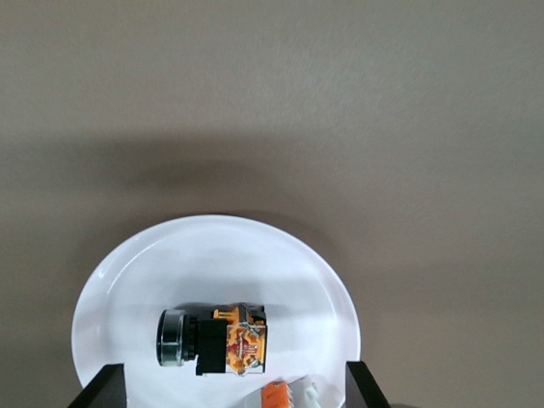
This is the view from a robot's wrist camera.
How far left/right must the TCP travel to sit in line with the white plate at pixel column 133, row 280 (meters)?
Left 0.069 m.

sideways move needed to align with the orange switch at pixel column 214, row 340 (meters)?
Left 0.016 m.

What depth does the camera see the white plate at pixel column 133, row 280 at (meters)?
0.239 m.

Report the depth value at the orange switch at pixel column 214, row 340. (Unit: meters)
0.227 m.

The white plate at pixel column 133, row 280 relative to the end effector axis, up/down, as seen from the wrist camera (meters)?
Up 0.021 m.

